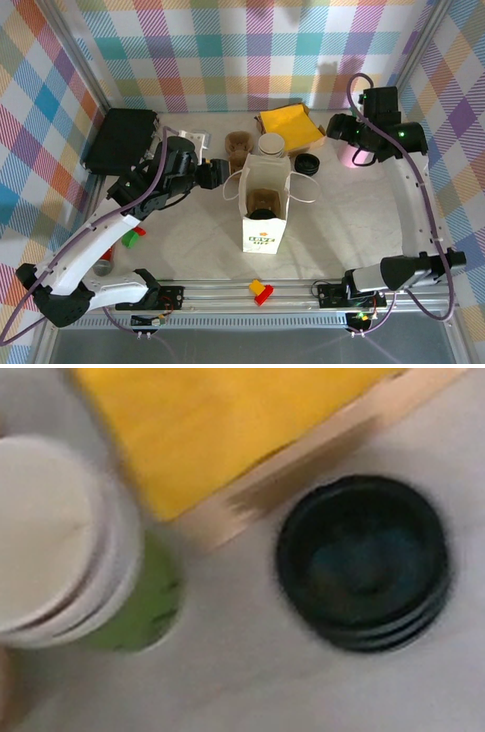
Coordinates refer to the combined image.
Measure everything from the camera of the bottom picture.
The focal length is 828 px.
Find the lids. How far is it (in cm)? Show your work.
Position in the image: (364, 562)
Edge pixels: (332, 483), (398, 647)
Size in the image = sqrt((398 - 332)^2 + (647 - 483)^2) = 177 px
Real size ≈ 9.1 cm
Depth = focal length * real size / size in the image = 828 * 9.1 / 177 = 42.6 cm
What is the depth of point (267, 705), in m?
0.450
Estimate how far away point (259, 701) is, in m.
0.452
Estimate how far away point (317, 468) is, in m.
0.465
